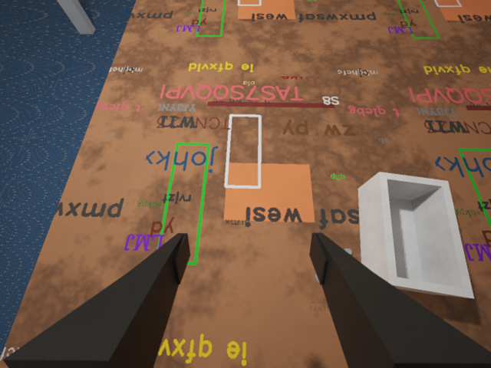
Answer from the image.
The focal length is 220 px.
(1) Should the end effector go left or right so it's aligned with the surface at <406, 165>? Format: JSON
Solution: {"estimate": "right"}
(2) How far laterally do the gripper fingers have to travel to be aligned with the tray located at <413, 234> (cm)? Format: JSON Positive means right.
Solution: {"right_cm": 18.8}
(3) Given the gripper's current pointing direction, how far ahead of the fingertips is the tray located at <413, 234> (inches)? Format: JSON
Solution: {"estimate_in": 4.6}
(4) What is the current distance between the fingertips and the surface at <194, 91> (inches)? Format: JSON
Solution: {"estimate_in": 11.8}
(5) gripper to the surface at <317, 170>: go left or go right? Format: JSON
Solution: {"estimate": "right"}
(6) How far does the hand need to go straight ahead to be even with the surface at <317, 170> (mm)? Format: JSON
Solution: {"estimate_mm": 179}
